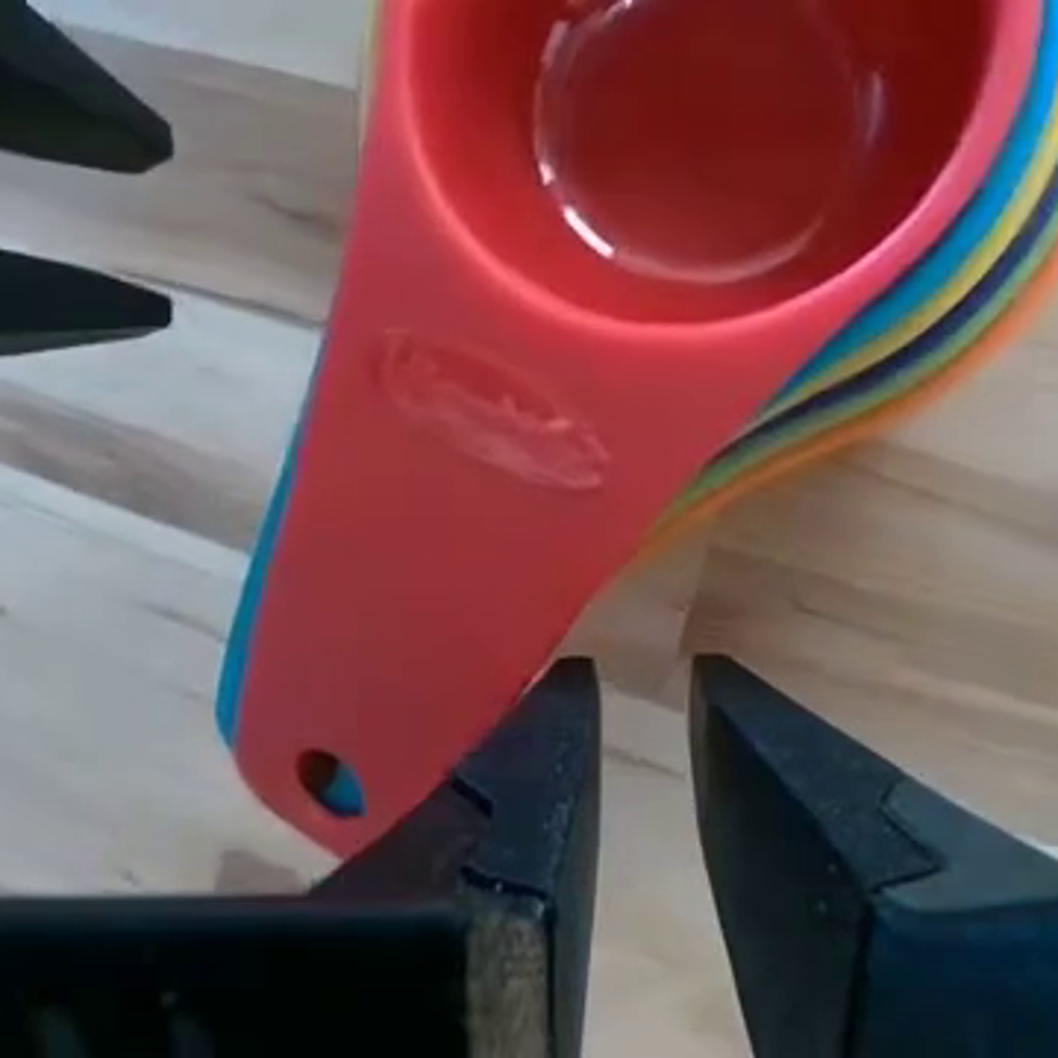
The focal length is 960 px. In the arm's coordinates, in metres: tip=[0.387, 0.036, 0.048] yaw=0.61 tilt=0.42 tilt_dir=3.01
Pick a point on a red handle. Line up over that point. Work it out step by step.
Red handle: pixel (324, 771)
Where the gripper would land: (728, 615)
Offset right in the picture ≈ -0.042 m
Offset up in the picture ≈ -0.013 m
Picture right, in the arm's axes = (cos(yaw), sin(yaw)) = (cos(0.61), sin(0.61)) = (0.820, 0.573)
Picture up, in the arm's axes = (-sin(yaw), cos(yaw)) = (-0.573, 0.820)
Move = offset right × picture right + offset up × picture up = -0.042 × (0.820, 0.573) + (-0.013) × (-0.573, 0.820) = (-0.027, -0.035) m
New position = tip + move = (0.387, 0.036) + (-0.027, -0.035) = (0.360, 0.001) m
Length of the move = √((-0.027)² + (-0.035)²) = 0.044 m
Lined up already (within 0.02 m)? 0.044 ≥ 0.02, so no
